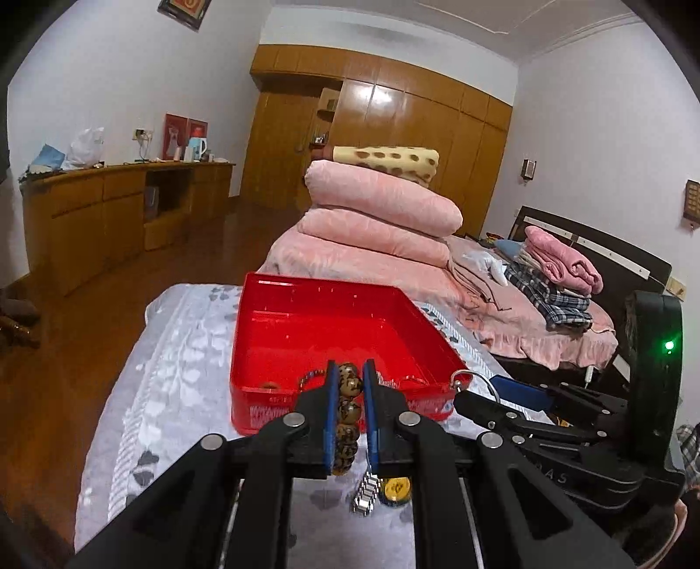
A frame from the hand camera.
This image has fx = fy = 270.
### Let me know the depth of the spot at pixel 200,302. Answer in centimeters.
Roughly 38.1 centimeters from the viewpoint.

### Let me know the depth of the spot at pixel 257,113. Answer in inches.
About 123.6 inches from the camera.

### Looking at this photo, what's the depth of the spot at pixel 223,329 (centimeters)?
It's about 34.1 centimeters away.

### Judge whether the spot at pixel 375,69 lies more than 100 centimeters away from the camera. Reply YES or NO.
YES

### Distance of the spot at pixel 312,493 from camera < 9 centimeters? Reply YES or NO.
NO

